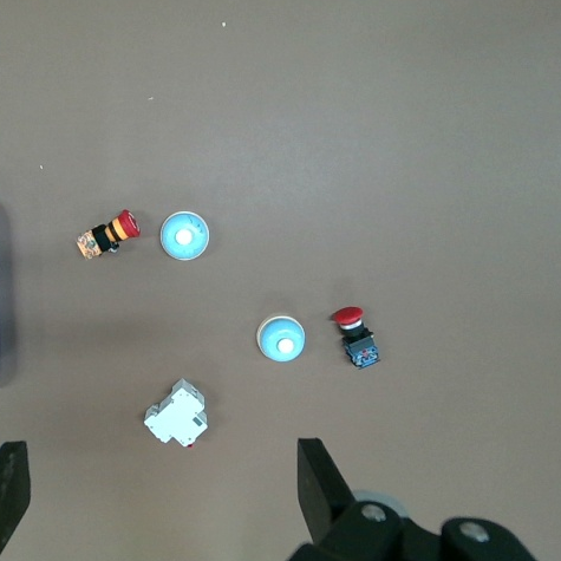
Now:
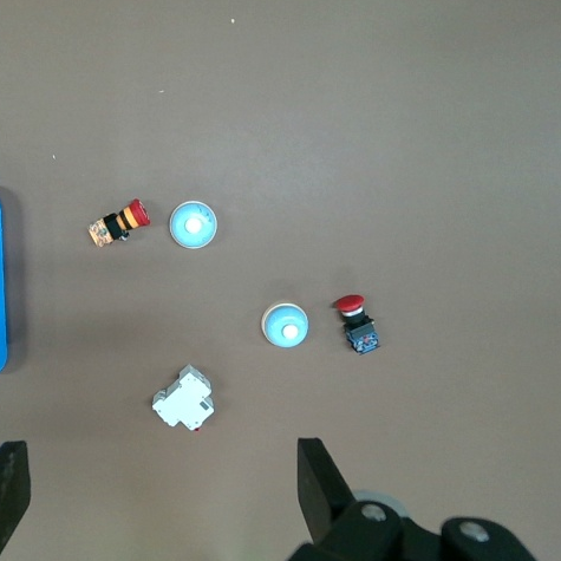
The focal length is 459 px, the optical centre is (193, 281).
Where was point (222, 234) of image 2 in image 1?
[215, 245]
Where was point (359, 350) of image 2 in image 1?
[358, 364]
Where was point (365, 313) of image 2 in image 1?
[364, 326]
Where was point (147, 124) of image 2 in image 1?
[136, 133]
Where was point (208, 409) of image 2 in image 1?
[201, 425]
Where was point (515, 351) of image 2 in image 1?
[523, 364]
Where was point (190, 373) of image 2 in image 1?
[183, 388]
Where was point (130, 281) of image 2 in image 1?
[121, 294]
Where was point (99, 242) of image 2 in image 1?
[88, 255]
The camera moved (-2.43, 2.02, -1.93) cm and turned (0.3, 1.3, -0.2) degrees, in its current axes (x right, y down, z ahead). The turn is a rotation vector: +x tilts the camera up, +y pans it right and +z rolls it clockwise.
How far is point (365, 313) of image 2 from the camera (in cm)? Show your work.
Match in image 1: (364, 326)
Lens distortion: small
With the camera's turn undone = (364, 326) rotated by (-0.3, -1.3, 0.2) degrees = (352, 329)
Disparity in y = 329 - 313 = 16 px
Pixels from centre = 329 - 281 = 48 px
Depth = (focal length * move down - pixels from centre * move ahead) / disparity = (459 * 2.02 - 48 * (-1.93)) / 16 = (927.18 - (-92.64)) / 16 = 1019.82 / 16 = 63.7 cm
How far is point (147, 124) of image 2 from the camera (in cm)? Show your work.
Match in image 1: (136, 133)
Lens distortion: small
With the camera's turn undone = (136, 133) rotated by (-0.3, -1.3, 0.2) degrees = (126, 135)
Disparity in x = 126 - 147 = -21 px
Pixels from centre = 126 - 193 = -67 px
Depth = (focal length * move right - pixels from centre * move ahead) / disparity = (459 * (-2.43) - (-67) * (-1.93)) / (-21) = (-1115.37 - 129.31) / (-21) = -1244.68 / (-21) = 59.3 cm
